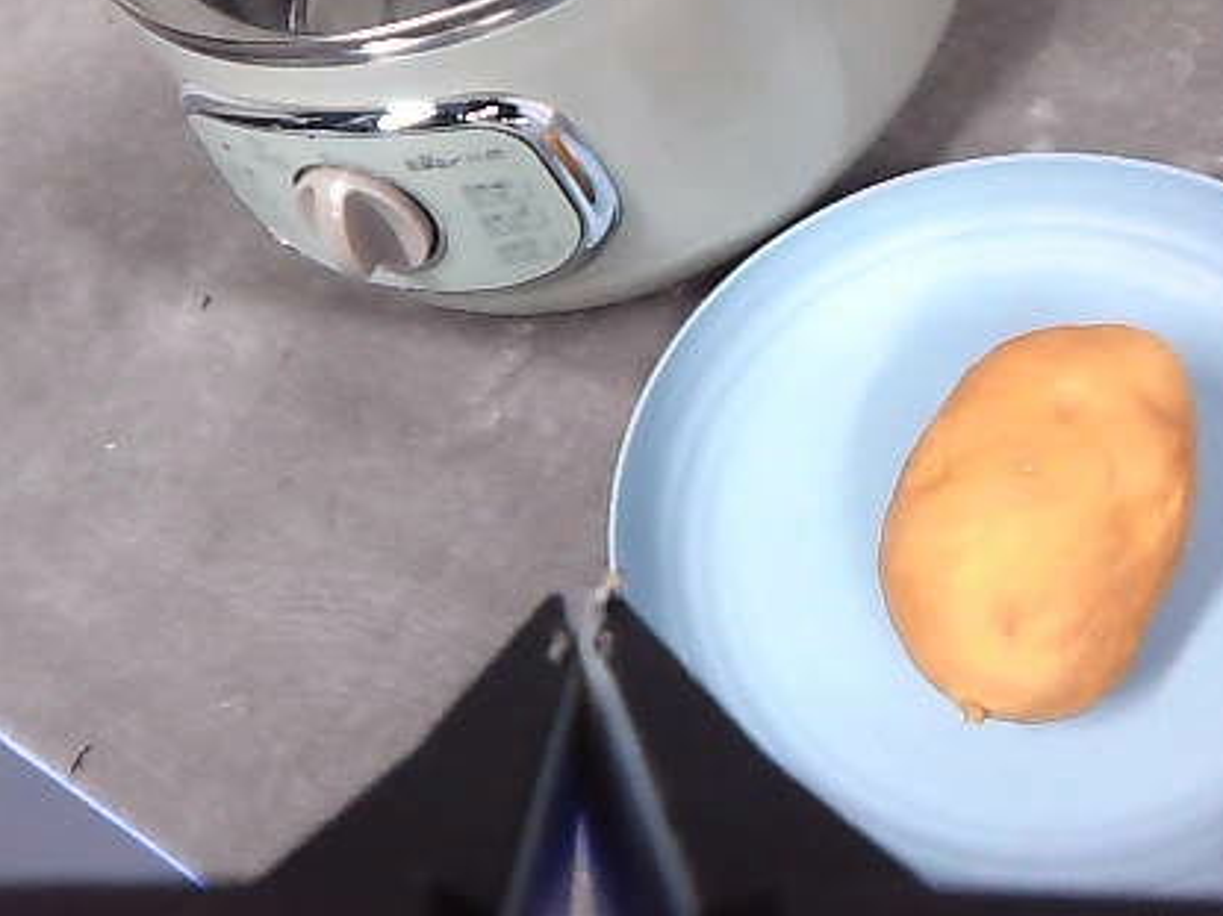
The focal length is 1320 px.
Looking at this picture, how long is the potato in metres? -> 0.093 m
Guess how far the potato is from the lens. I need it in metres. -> 0.280 m
